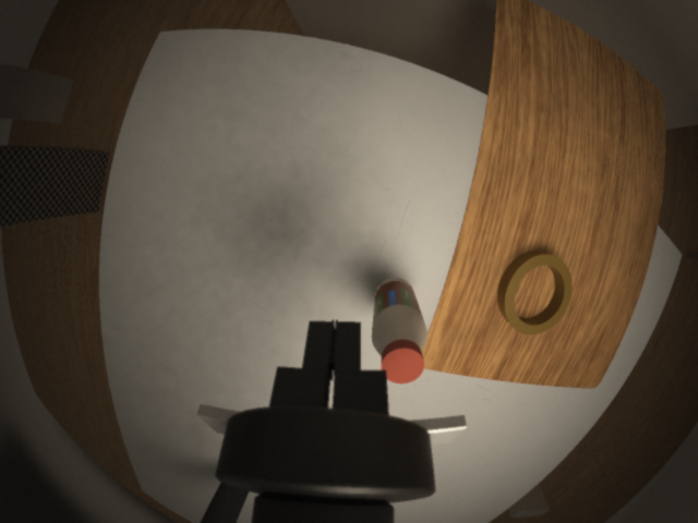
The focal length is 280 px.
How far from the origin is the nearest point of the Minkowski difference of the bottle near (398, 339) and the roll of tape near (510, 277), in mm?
105mm
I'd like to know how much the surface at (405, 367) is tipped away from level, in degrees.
0°
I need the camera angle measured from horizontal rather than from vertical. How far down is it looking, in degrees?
76°
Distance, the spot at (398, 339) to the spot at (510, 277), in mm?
176mm
